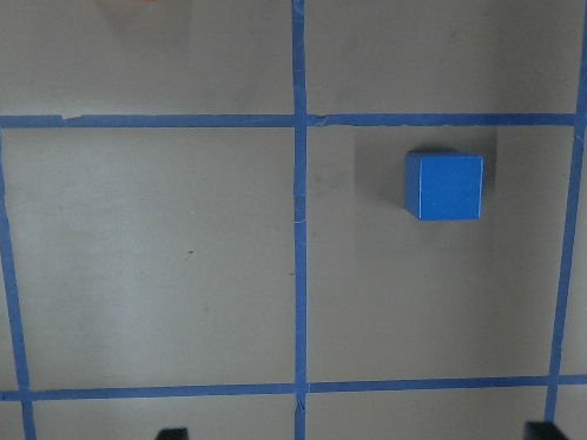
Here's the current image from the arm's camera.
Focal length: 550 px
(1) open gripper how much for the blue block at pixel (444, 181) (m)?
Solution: I'd estimate 0.059 metres.
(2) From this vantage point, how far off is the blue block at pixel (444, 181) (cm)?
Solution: Somewhere near 41.5 centimetres.
